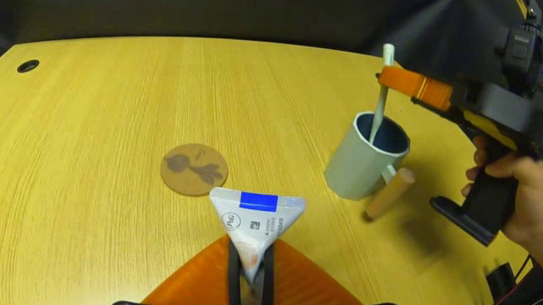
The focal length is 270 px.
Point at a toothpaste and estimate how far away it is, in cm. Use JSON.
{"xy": [258, 215], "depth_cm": 13.4}
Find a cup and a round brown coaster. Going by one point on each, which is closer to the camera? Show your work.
Cup: pixel (363, 162), depth ≈ 27.6 cm
Round brown coaster: pixel (194, 164), depth ≈ 32.5 cm
Compare the depths: 27.6 < 32.5
Answer: cup
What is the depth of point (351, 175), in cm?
29.5
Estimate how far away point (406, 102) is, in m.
0.551
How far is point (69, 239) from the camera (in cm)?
21.0
